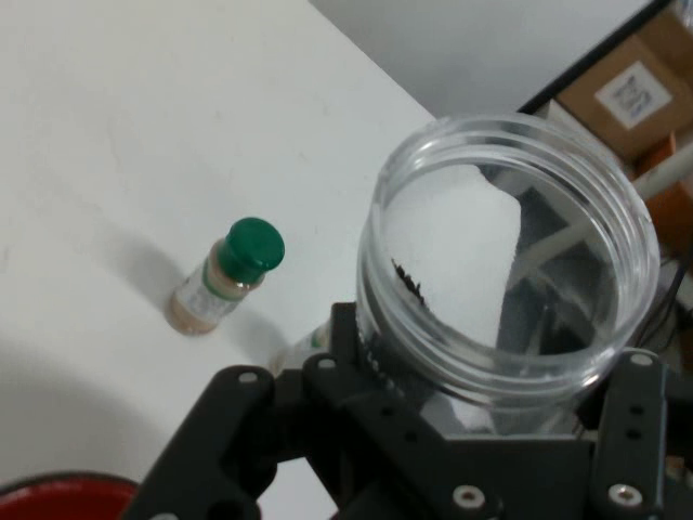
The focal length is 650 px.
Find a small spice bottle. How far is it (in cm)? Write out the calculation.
Position in the image: (232, 271)
Edges: (205, 259), (244, 296)
Span in the image = sqrt((244 - 205)^2 + (296 - 259)^2) = 54 px
True span ≈ 3.4 cm
Depth = focal length * true span / span in the image = 650 * 3.4 / 54 = 40.9 cm
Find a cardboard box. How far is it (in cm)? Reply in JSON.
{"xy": [631, 100], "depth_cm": 122.6}
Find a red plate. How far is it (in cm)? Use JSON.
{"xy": [66, 495], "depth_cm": 30.9}
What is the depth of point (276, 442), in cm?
14.1
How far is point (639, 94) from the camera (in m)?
1.214
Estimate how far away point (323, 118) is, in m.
0.665
